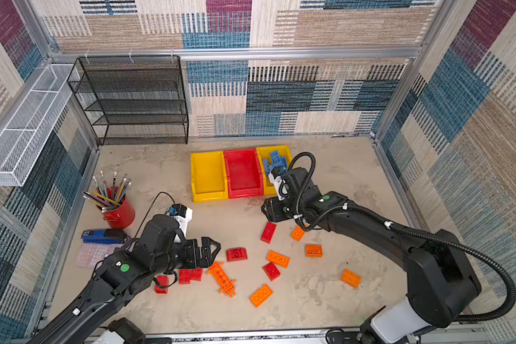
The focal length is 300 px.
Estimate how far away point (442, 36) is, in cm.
89.8
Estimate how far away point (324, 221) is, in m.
0.631
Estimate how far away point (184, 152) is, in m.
1.186
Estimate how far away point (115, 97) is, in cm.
111.3
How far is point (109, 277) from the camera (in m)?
0.519
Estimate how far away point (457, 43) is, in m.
0.839
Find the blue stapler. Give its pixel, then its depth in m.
(88, 236), 0.924 m
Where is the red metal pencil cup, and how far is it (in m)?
(118, 219), 0.913 m
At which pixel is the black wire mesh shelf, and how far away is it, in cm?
(124, 100), 112.4 cm
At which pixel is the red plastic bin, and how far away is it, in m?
(248, 173), 1.132 m
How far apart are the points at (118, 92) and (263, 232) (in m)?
0.725
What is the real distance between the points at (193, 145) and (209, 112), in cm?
15.3
